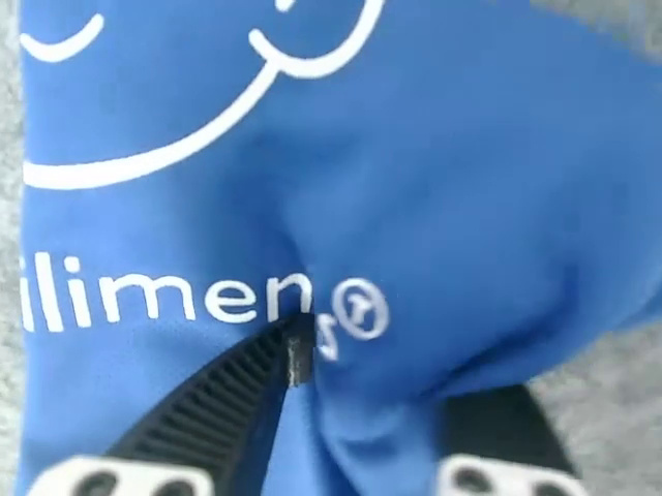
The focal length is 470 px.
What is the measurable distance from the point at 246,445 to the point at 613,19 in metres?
0.10

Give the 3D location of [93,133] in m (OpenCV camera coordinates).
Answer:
(-0.051, -0.024, 0.097)

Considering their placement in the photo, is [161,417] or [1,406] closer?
[161,417]

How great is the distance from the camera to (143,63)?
0.09 meters

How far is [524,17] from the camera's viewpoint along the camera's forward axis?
0.276 feet

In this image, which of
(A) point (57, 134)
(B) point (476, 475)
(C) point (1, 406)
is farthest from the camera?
(C) point (1, 406)

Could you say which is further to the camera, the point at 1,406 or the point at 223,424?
the point at 1,406

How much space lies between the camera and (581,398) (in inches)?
4.52

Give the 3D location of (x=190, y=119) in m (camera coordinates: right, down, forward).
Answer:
(-0.031, -0.026, 0.095)

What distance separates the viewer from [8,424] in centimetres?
13.7

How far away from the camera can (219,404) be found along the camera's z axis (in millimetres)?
93

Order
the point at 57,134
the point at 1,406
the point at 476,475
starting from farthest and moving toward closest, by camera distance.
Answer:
the point at 1,406 > the point at 57,134 > the point at 476,475

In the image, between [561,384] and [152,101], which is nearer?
[152,101]

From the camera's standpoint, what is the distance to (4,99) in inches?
4.03

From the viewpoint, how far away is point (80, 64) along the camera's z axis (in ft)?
0.30

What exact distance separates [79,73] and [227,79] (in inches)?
1.15

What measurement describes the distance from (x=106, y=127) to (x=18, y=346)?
2.77 inches

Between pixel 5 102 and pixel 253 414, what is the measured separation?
0.09 m

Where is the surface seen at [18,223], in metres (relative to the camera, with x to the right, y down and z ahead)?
(-0.077, -0.006, 0.112)

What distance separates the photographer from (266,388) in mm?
99

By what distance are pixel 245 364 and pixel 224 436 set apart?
2.0 cm

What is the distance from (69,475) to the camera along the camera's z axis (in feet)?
0.24
